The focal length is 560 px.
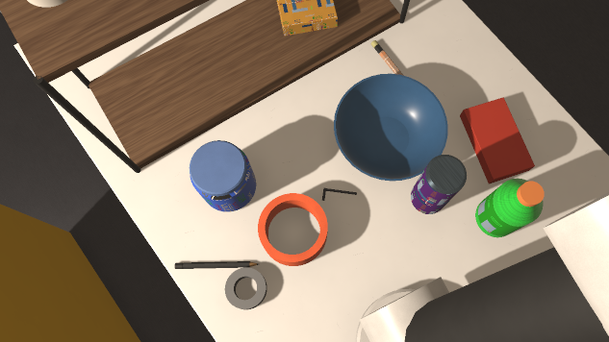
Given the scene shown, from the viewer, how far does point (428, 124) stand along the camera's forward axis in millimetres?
841

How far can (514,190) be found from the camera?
27.65 inches

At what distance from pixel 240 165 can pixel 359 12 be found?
1.138ft

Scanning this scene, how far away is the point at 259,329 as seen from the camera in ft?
2.586

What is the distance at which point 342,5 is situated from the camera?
36.01 inches

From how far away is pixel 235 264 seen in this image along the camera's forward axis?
0.806m

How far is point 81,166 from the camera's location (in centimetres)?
171.2

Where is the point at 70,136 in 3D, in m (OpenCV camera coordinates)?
(-0.699, -0.104, 1.739)

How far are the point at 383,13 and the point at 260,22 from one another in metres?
0.201

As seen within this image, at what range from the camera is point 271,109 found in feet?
2.886

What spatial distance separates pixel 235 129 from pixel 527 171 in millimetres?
454

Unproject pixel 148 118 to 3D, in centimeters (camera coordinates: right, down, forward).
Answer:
(-23.4, -8.0, 86.7)

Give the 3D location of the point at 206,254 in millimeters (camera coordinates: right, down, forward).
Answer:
(-140, 119, 820)

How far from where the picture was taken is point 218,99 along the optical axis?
2.864 ft

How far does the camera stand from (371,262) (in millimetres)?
809
